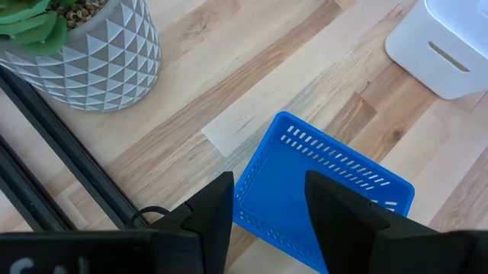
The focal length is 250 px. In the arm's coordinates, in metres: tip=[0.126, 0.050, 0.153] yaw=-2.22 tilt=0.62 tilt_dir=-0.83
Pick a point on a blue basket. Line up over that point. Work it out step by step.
Blue basket: pixel (297, 149)
Going straight down, the gripper lands at: (236, 195)
Gap right in the picture ~ 0.070 m
Gap up in the picture ~ 0.052 m
Picture right, in the arm's axes = (cos(yaw), sin(yaw)) = (cos(-2.22), sin(-2.22)) = (-0.605, -0.797)
Picture up, in the arm's axes = (-sin(yaw), cos(yaw)) = (0.797, -0.605)
Move = gap right * picture right + gap up * picture up = 0.070 * (-0.605, -0.797) + 0.052 * (0.797, -0.605) = (-0.001, -0.087) m
Target = tip + move = (0.126, 0.050) + (-0.001, -0.087) = (0.125, -0.037) m
Length of the move = sqrt((-0.001)**2 + (-0.087)**2) = 0.087 m
Lined up to begin with (within 0.02 m)? 0.087 >= 0.02, so no
